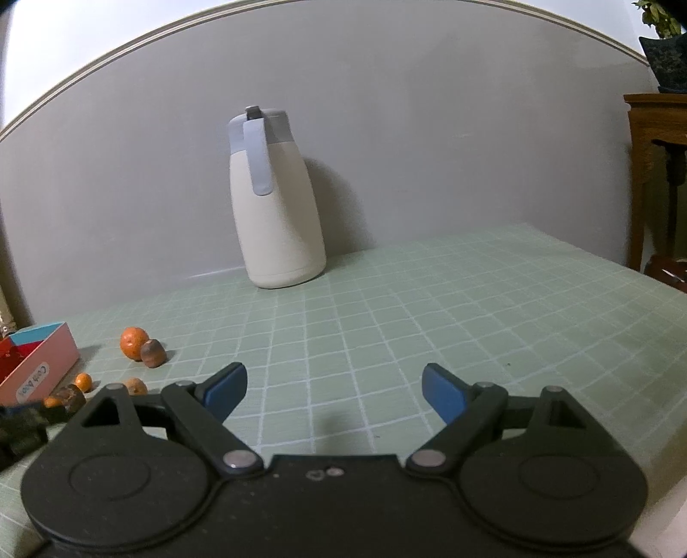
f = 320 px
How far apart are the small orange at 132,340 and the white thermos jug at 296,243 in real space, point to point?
Around 26.3 centimetres

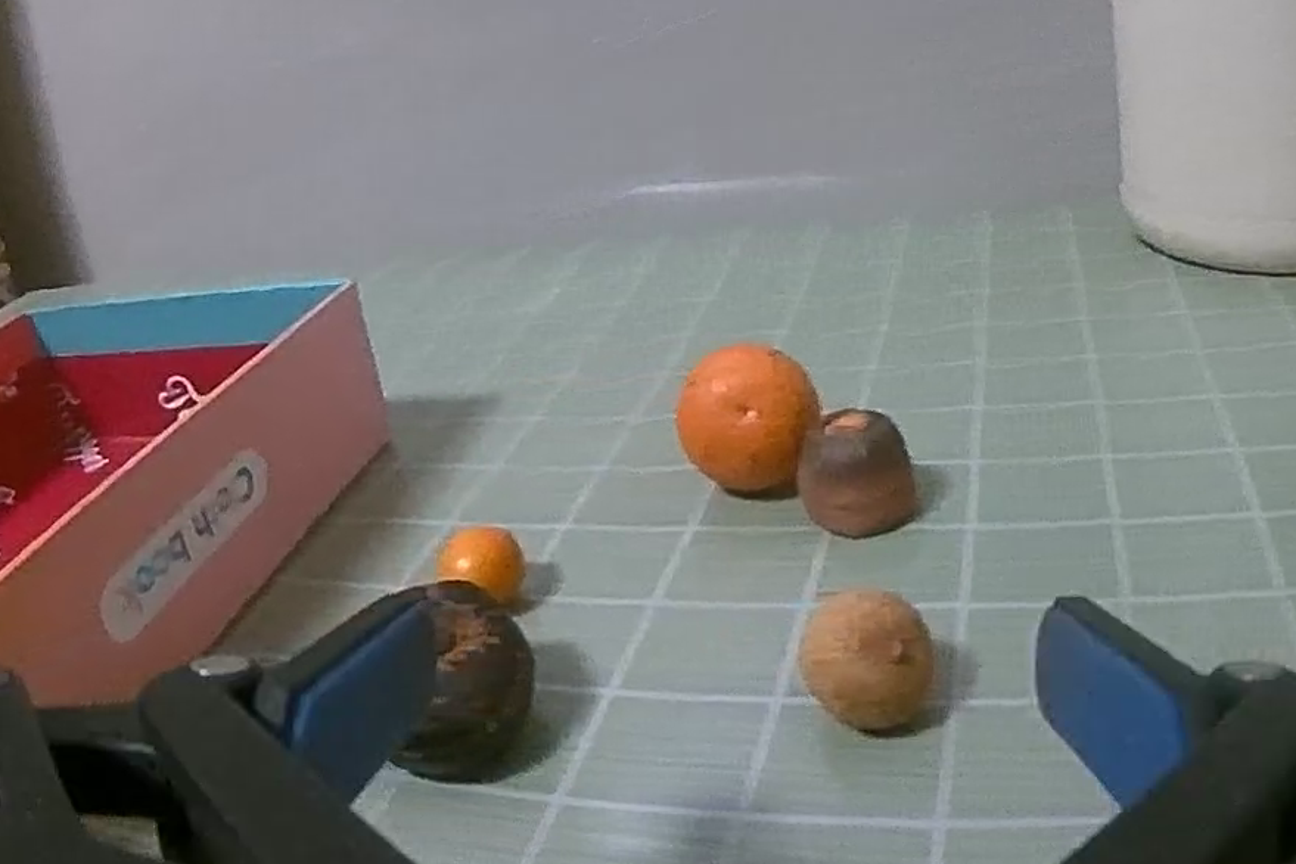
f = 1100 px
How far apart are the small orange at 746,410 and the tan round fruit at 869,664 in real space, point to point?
Around 10.1 centimetres

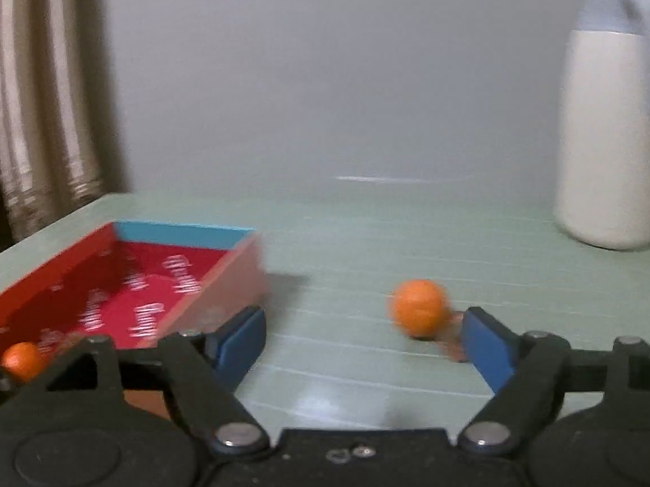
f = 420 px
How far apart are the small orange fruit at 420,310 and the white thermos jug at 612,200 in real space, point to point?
Around 23.1 centimetres

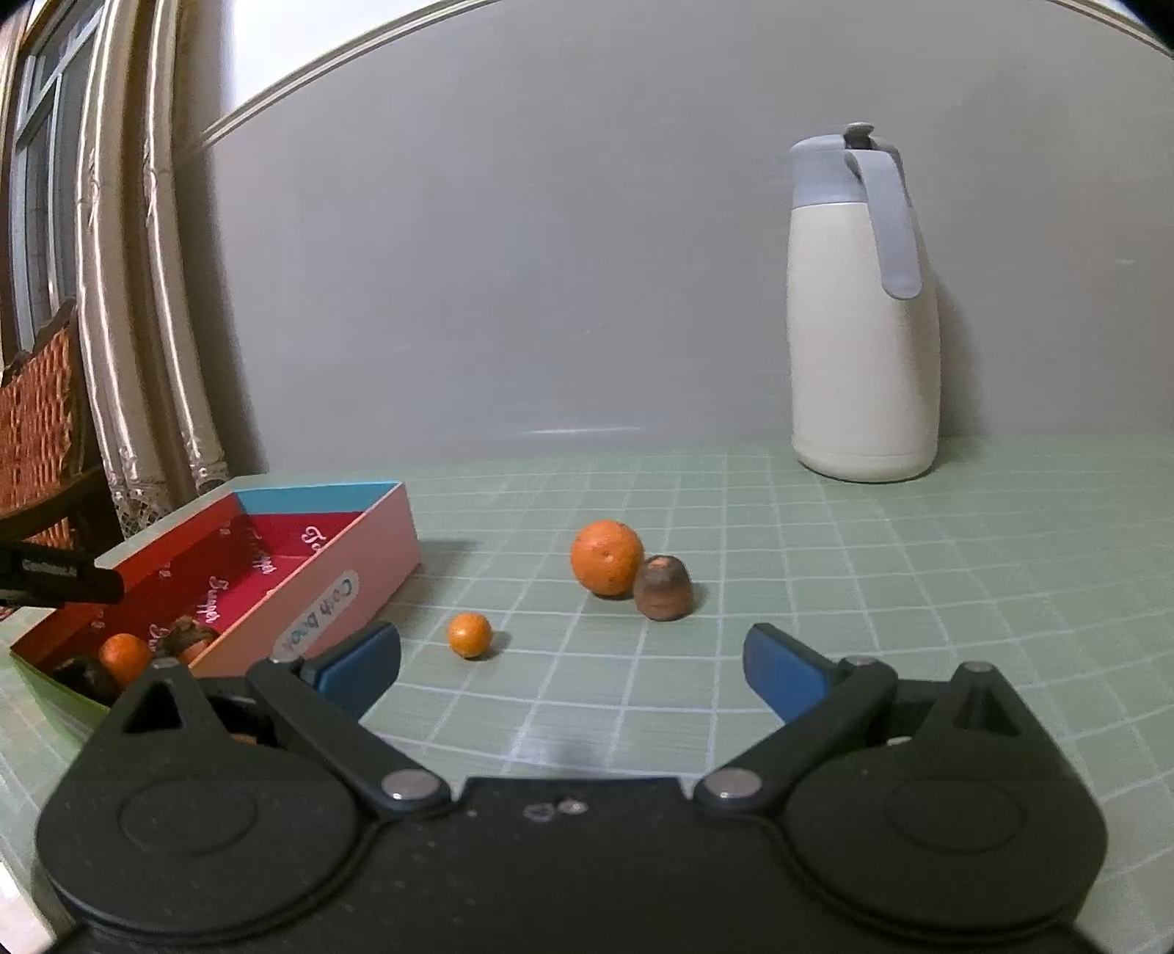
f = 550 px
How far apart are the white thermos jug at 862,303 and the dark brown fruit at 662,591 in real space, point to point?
Around 25.2 centimetres

